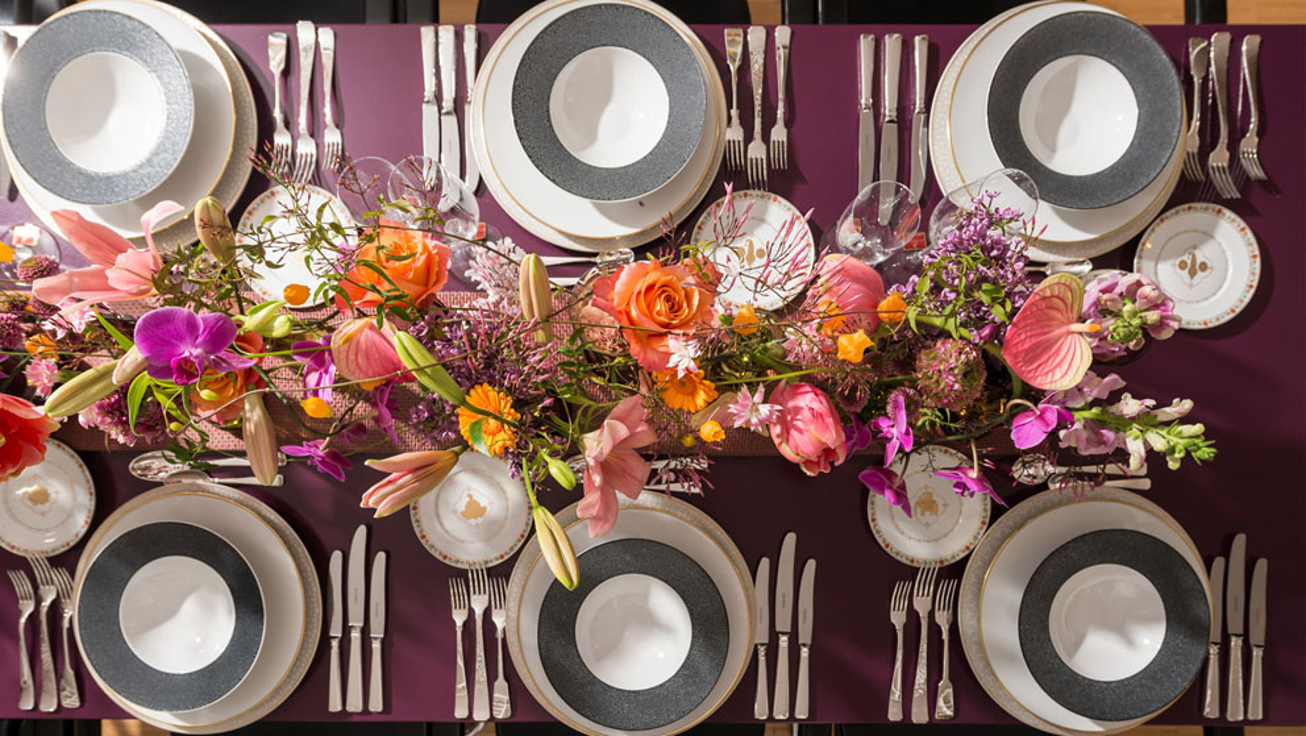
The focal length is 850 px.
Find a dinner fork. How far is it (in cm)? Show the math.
Pixel: (1222, 111)
Edge pixels: (1219, 32), (1222, 196)
Span in pixels = sqrt((1222 - 1219)^2 + (196 - 32)^2) = 164 px
Actual span: about 21.3 cm
Depth = focal length * actual span / span in pixels = 850 * 21.3 / 164 = 110.4 cm
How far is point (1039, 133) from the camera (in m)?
1.076
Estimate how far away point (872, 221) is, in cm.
97.0
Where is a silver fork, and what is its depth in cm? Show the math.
Pixel: (304, 84)
Edge pixels: (303, 183), (306, 21)
Span in pixels = sqrt((306 - 303)^2 + (183 - 21)^2) = 162 px
Actual span: about 20.7 cm
Depth = focal length * actual span / span in pixels = 850 * 20.7 / 162 = 108.6 cm
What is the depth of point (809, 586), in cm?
108.6
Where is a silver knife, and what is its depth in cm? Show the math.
Pixel: (356, 619)
Edge pixels: (353, 712), (360, 525)
Span in pixels = sqrt((360 - 353)^2 + (712 - 525)^2) = 187 px
Actual span: about 23.7 cm
Depth = focal length * actual span / span in pixels = 850 * 23.7 / 187 = 107.7 cm
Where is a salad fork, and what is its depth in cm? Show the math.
Pixel: (498, 626)
Edge pixels: (498, 578), (502, 716)
Span in pixels = sqrt((502 - 498)^2 + (716 - 578)^2) = 138 px
Actual span: about 17.5 cm
Depth = focal length * actual span / span in pixels = 850 * 17.5 / 138 = 107.8 cm
